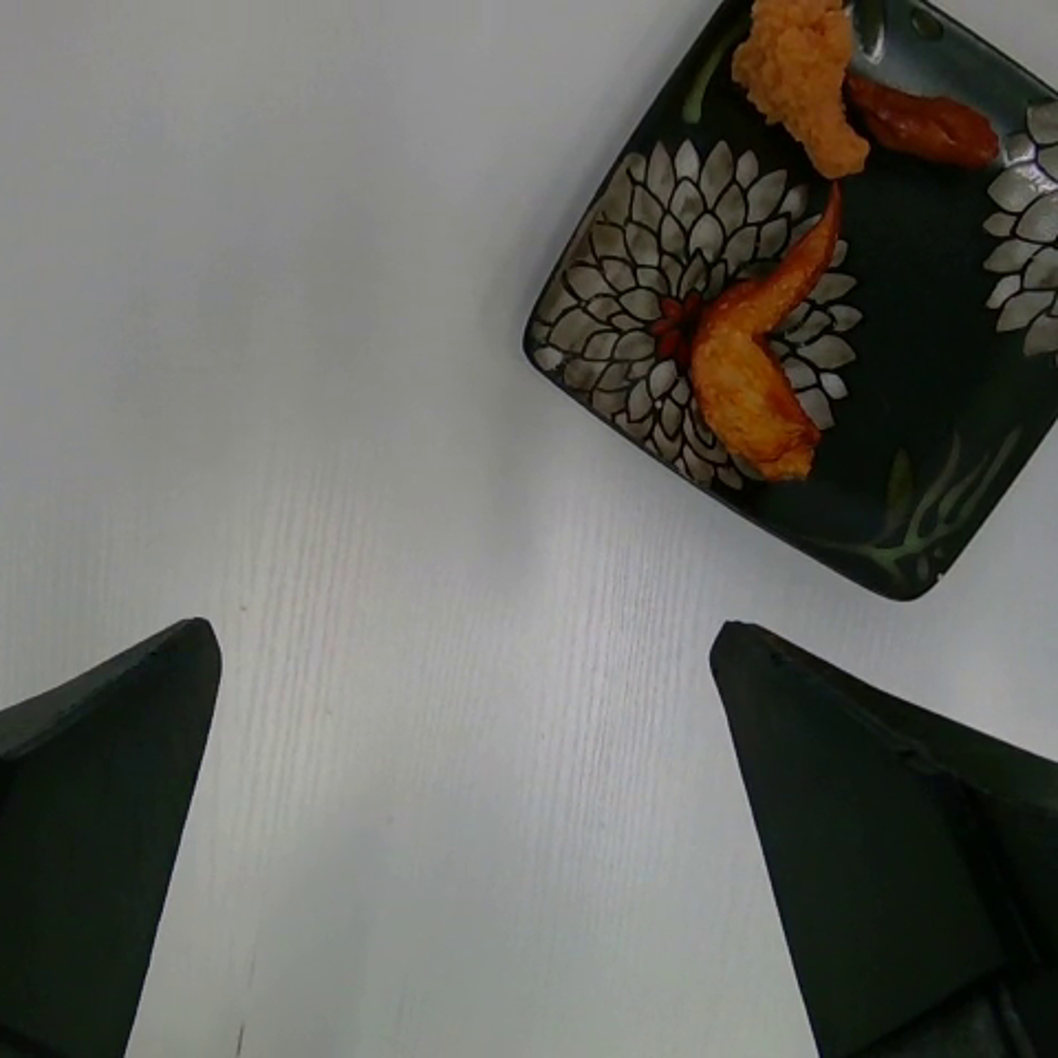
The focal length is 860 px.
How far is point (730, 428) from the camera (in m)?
0.33
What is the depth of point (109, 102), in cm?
33.9
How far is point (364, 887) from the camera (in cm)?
37.1
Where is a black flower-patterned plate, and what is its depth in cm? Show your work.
Position in the image: (973, 296)
Edges: (641, 126), (1056, 413)
Apparent size = sqrt((1056 - 641)**2 + (413 - 126)**2) = 505 px
Actual size ~ 19.3 cm
Distance = focal length * actual size / apparent size = 860 * 19.3 / 505 = 32.9 cm
